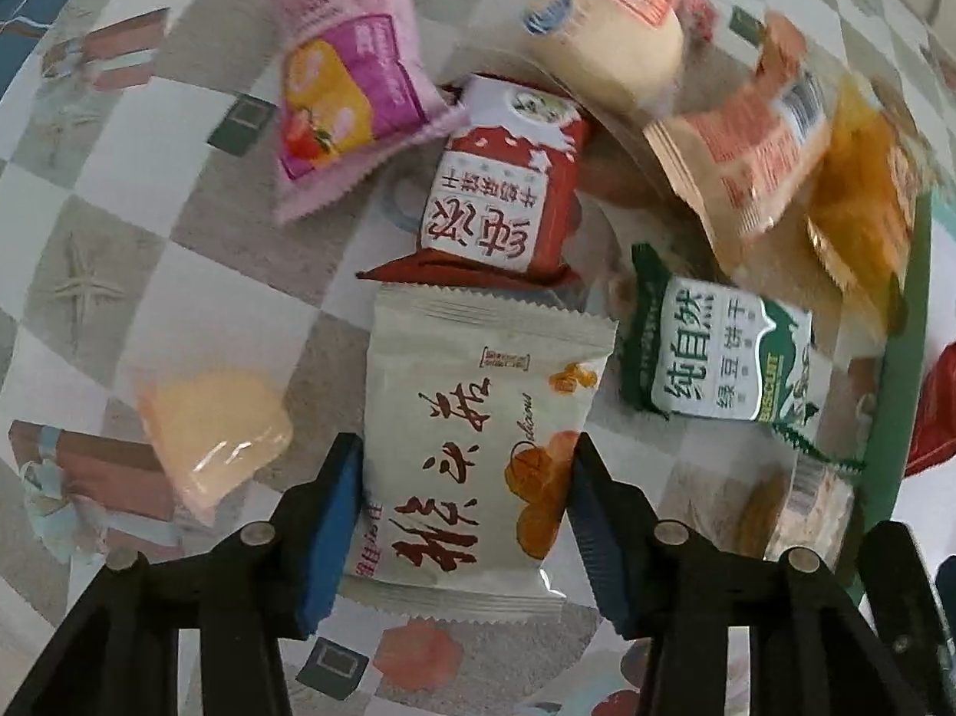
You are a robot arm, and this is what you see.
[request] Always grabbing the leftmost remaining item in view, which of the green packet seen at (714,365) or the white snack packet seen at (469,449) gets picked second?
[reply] the green packet
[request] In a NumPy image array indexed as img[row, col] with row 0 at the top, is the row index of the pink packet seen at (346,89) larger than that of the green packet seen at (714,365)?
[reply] no
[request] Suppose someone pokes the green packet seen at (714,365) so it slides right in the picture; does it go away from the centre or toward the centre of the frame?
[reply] away from the centre
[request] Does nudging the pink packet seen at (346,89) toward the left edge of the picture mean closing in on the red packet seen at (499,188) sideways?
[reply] no
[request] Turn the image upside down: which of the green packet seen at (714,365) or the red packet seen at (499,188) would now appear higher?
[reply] the green packet
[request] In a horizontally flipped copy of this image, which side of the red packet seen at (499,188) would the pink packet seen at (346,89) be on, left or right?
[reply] right
